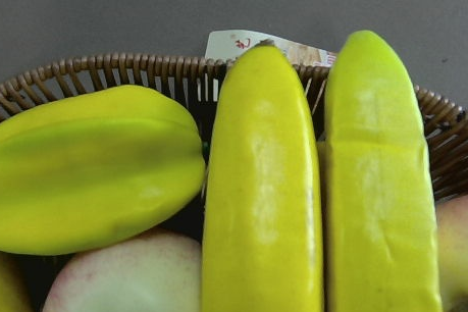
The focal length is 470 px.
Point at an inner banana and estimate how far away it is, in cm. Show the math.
Position in the image: (265, 225)
Opposite edges: (204, 227), (321, 227)
Span in pixels = 321 - 204 = 117 px
Physical span ≈ 3.6 cm
Depth = focal length × physical span / span in pixels = 470 × 3.6 / 117 = 14.5 cm
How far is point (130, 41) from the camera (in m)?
0.253
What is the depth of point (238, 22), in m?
0.253
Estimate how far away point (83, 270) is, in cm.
17.1
